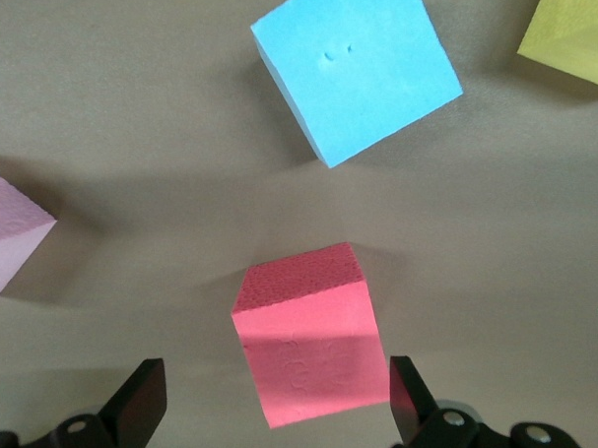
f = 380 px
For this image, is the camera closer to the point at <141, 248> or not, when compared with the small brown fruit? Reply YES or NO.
I can't find the small brown fruit in this picture.
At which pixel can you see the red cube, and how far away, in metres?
<308, 347>, 0.167 m
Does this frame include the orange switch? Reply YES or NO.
NO
